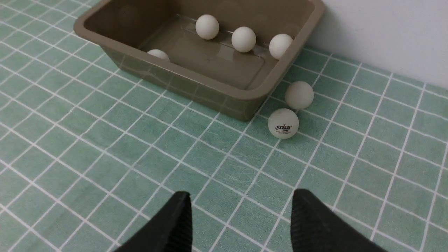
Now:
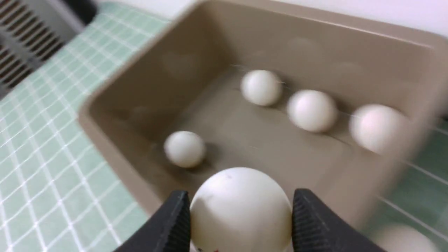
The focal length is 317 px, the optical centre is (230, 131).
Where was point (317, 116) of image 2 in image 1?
[247, 43]
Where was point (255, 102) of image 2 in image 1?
[201, 36]
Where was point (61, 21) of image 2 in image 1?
out of view
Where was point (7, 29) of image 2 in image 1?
out of view
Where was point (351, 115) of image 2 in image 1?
[264, 44]
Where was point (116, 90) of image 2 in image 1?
[84, 19]
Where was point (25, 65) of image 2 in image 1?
out of view
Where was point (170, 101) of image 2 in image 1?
[123, 35]
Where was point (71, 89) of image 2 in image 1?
out of view
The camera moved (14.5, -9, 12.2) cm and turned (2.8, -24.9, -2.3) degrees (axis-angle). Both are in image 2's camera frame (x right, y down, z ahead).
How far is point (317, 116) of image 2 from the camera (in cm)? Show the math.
In image 1: (247, 43)
Lens distortion: small
With the camera's turn undone = (247, 43) rotated by (-2.8, 24.9, 2.3) degrees = (401, 53)
Parallax in x = 401 − 317 = 84 px
Pixels from centre = 401 − 230 = 171 px
Depth = (focal length × move right − pixels from centre × move ahead) / parallax = (317 × 14.5 − 171 × 12.2) / 84 = (4596.5 − 2086.2) / 84 = 2510.3 / 84 = 29.9 cm
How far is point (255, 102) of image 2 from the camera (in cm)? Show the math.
In image 1: (201, 36)
Lens distortion: small
With the camera's turn undone = (201, 36) rotated by (-2.8, 24.9, 2.3) degrees = (347, 50)
Parallax in x = 347 − 255 = 92 px
Pixels from centre = 347 − 230 = 117 px
Depth = (focal length × move right − pixels from centre × move ahead) / parallax = (317 × 14.5 − 117 × 12.2) / 92 = (4596.5 − 1427.4) / 92 = 3169.1 / 92 = 34.4 cm
